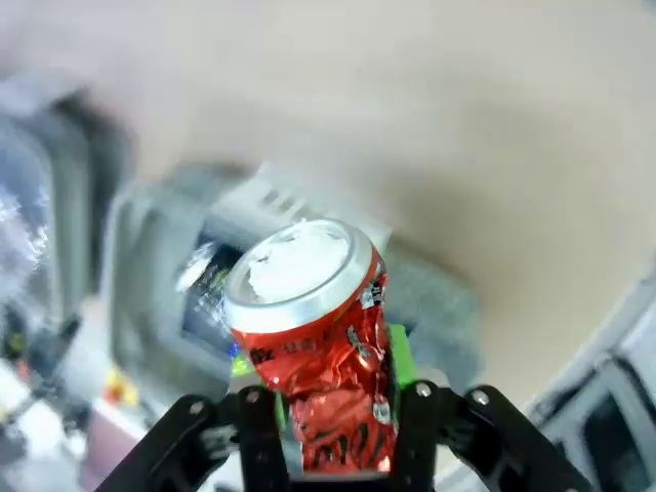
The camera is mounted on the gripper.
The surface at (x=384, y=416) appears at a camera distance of 10.9 centimeters.
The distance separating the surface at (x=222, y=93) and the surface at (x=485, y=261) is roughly 25.2 centimeters.
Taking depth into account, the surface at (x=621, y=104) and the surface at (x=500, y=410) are 26.1 centimeters apart.
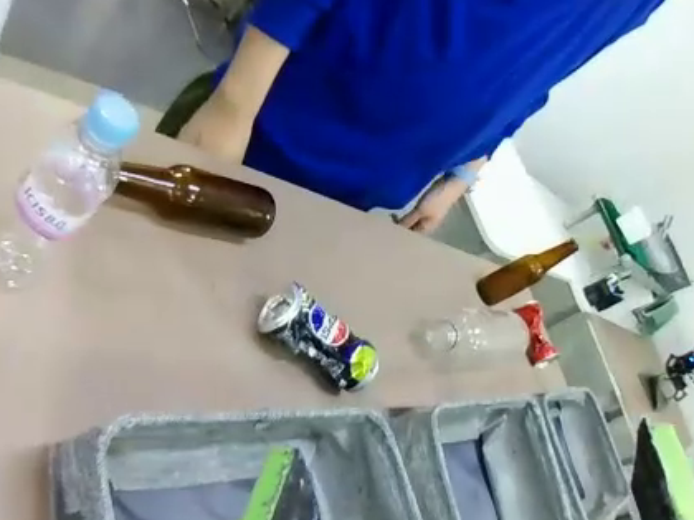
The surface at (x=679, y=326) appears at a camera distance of 306.3 centimeters.
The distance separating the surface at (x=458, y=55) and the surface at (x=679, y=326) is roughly 300.2 centimeters.
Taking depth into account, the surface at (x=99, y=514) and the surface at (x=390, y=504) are 27.7 centimeters apart.
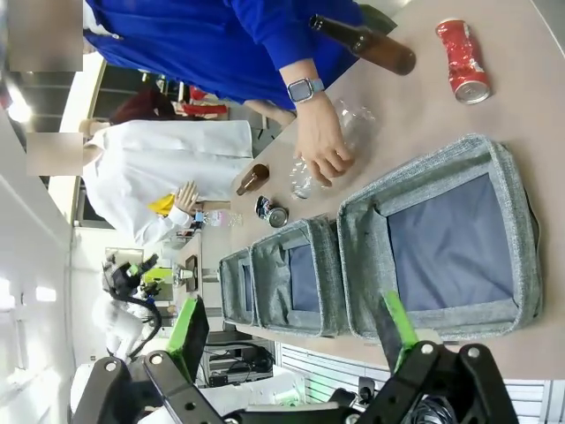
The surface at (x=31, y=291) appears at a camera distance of 278.5 centimeters.
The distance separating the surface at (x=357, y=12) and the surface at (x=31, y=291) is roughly 397.9 centimeters.
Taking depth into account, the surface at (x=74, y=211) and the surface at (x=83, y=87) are 222.3 centimeters apart.
